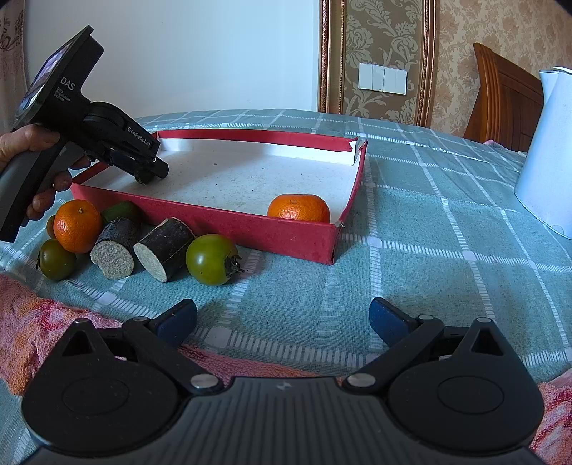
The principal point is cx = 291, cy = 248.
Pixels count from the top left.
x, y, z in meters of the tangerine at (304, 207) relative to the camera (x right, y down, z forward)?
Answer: 0.014, -0.021, 0.182
